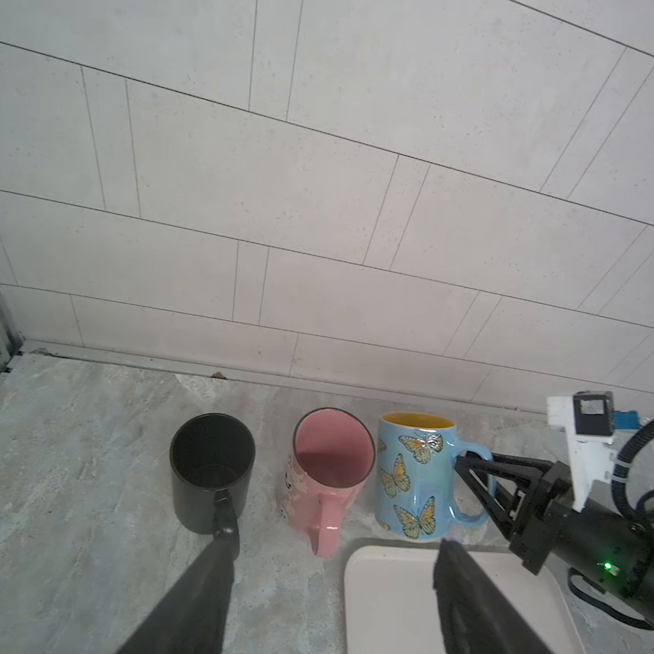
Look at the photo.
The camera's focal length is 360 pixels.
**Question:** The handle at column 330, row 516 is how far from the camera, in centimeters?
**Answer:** 32.8 centimeters

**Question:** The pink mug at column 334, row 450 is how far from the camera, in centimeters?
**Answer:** 41.8 centimeters

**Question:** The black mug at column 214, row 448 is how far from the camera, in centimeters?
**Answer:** 40.7 centimeters

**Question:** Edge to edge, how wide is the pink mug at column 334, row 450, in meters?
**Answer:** 0.072 meters

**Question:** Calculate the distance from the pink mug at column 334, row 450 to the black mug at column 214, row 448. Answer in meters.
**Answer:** 0.134 meters

